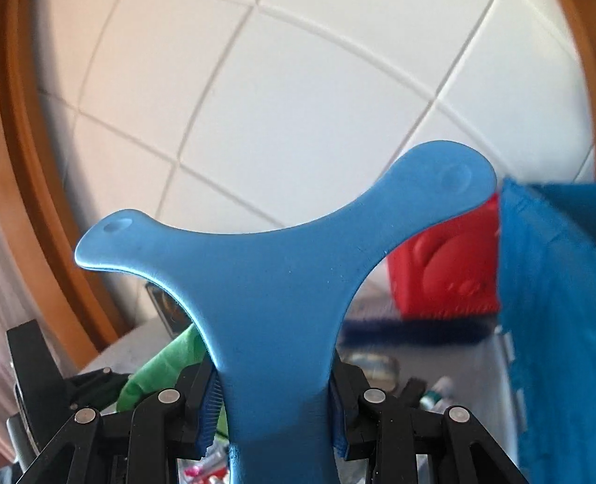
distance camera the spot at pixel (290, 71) Roughly 0.514 m
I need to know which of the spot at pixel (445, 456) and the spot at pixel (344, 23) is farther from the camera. The spot at pixel (344, 23)
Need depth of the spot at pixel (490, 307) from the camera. Roughly 0.454 m
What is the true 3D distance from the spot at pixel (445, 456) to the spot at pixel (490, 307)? Roughly 0.526 m
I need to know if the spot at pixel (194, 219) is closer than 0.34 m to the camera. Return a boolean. False
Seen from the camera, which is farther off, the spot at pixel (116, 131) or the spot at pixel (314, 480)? The spot at pixel (116, 131)
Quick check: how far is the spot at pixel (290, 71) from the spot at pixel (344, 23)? Roughly 0.158 m
